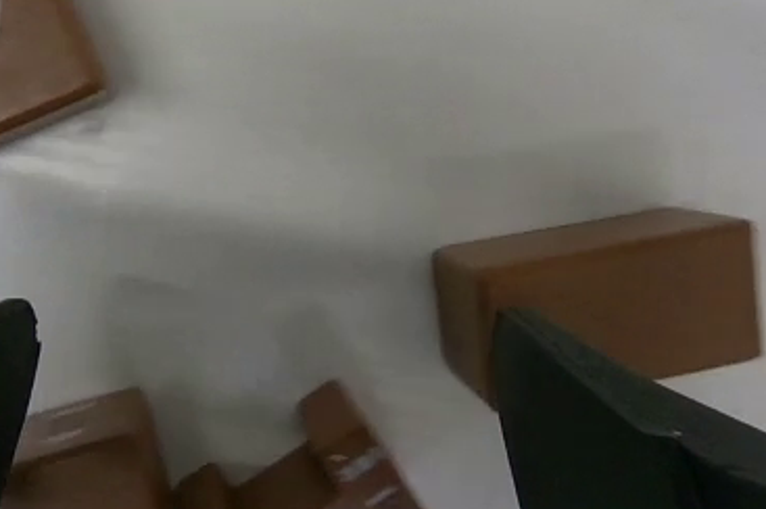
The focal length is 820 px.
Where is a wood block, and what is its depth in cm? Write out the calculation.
Location: (652, 286)
Edge pixels: (440, 329), (753, 278)
Span in pixels = √((753 - 440)² + (329 - 278)²) = 317 px
True span ≈ 6.4 cm
Distance from the camera = focal length · true span / span in pixels = 820 · 6.4 / 317 = 16.6 cm
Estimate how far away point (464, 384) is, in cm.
18.9
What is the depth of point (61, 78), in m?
0.143
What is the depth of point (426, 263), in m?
0.185
